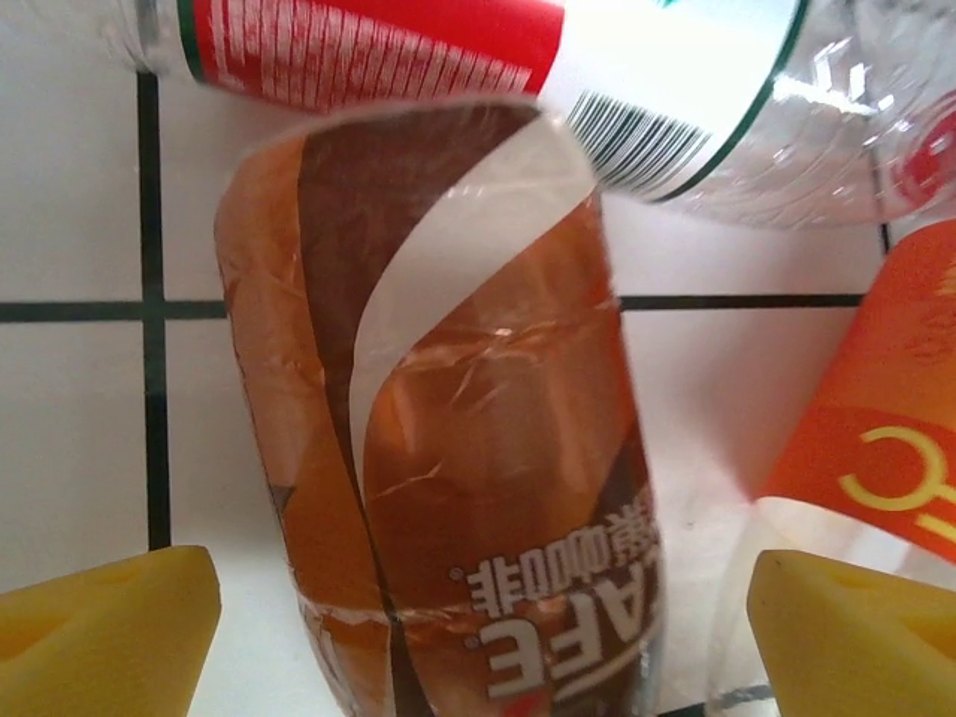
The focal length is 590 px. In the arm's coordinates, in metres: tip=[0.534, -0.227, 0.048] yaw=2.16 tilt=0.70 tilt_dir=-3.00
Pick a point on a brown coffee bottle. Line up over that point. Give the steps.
Brown coffee bottle: pixel (448, 405)
Going straight down, the gripper lands at: (484, 576)
Error right in the image ≈ -0.014 m
Error up in the image ≈ 0.025 m
Image right, in the arm's axes = (cos(yaw), sin(yaw)) = (cos(2.16), sin(2.16)) = (-0.556, 0.831)
Image up, in the arm's axes = (-sin(yaw), cos(yaw)) = (-0.831, -0.556)
Move = error right * image right + error up * image up = -0.014 * (-0.556, 0.831) + 0.025 * (-0.831, -0.556) = (-0.013, -0.026) m
Goal = tip + move = (0.534, -0.227) + (-0.013, -0.026) = (0.521, -0.253) m
Distance to move = sqrt((-0.013)^2 + (-0.026)^2) = 0.029 m
Lined up before moving (within 0.02 m)? 0.029 >= 0.02, so no
